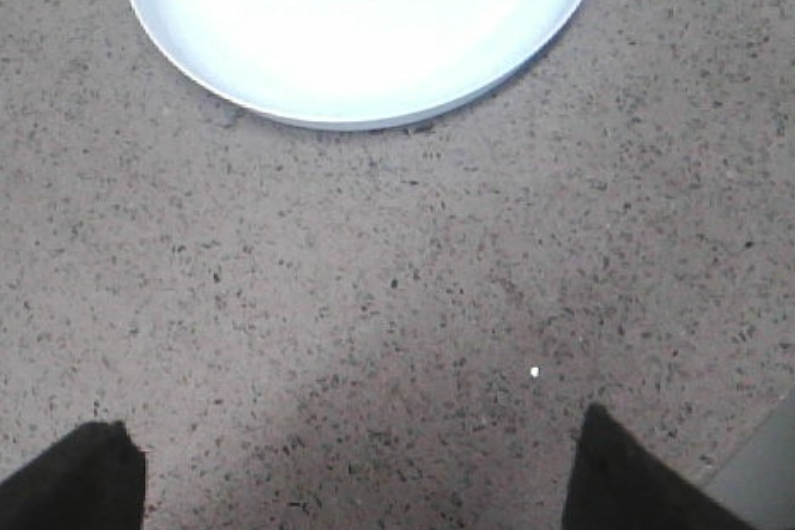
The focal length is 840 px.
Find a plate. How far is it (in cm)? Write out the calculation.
Pixel: (344, 26)
Endpoints: (144, 26), (561, 26)
Size in the image = 561 - 144 = 417 px
Real size ≈ 15.1 cm
Distance = focal length · real size / size in the image = 840 · 15.1 / 417 = 30.4 cm
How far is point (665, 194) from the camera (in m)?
0.284
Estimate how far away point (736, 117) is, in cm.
29.1
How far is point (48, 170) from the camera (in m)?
0.315
